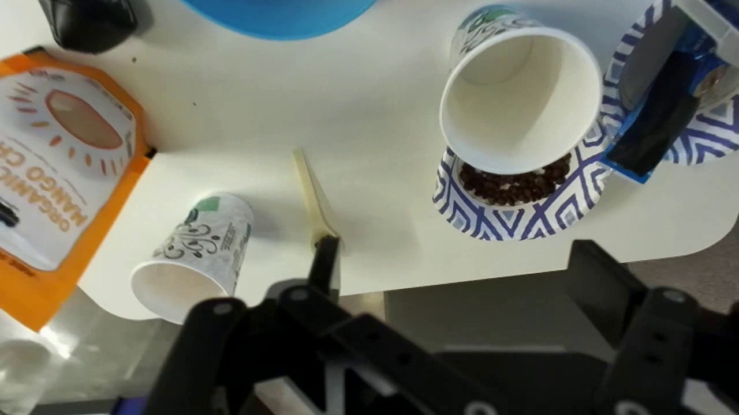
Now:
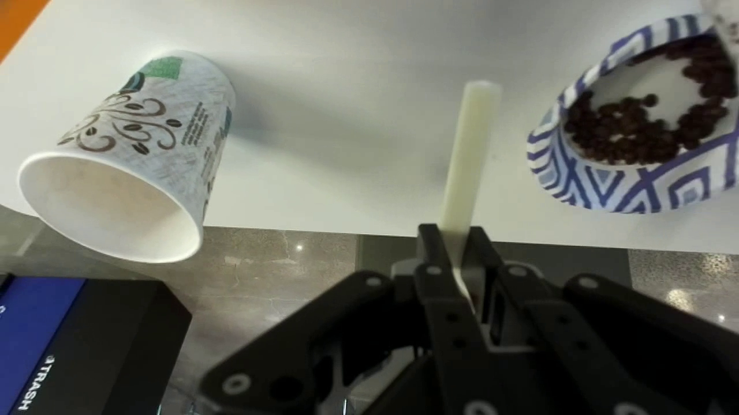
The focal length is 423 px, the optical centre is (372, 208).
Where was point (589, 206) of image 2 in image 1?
[501, 239]
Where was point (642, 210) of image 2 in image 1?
[541, 234]
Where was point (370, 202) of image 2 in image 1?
[362, 266]
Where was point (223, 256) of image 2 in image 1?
hidden
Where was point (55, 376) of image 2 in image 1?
out of view
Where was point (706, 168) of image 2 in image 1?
[574, 195]
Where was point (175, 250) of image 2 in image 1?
hidden
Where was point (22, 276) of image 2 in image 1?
[128, 398]
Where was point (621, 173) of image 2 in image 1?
[522, 210]
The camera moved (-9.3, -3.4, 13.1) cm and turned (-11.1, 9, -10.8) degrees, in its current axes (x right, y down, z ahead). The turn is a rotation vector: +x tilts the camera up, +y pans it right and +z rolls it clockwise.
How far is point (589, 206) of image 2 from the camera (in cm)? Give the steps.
Match in image 1: (501, 239)
Lens distortion: small
With the camera's turn undone = (501, 239) rotated by (11.1, -9, 10.8) degrees = (431, 174)
Shift in x = 431 − 589 = -158 px
Pixels from centre = 431 − 372 = 59 px
Depth = (focal length × move right − pixels from centre × move ahead) ÷ shift = (423 × (-9.3) − 59 × 13.1) ÷ (-158) = (-3933.9 − 772.9) ÷ (-158) = -4706.8 ÷ (-158) = 29.8 cm
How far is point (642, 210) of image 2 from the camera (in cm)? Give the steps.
Match in image 1: (541, 234)
Lens distortion: small
With the camera's turn undone = (541, 234) rotated by (11.1, -9, 10.8) degrees = (468, 177)
Shift in x = 468 − 642 = -174 px
Pixels from centre = 468 − 372 = 96 px
Depth = (focal length × move right − pixels from centre × move ahead) ÷ shift = (423 × (-9.3) − 96 × 13.1) ÷ (-174) = (-3933.9 − 1257.6) ÷ (-174) = -5191.5 ÷ (-174) = 29.8 cm
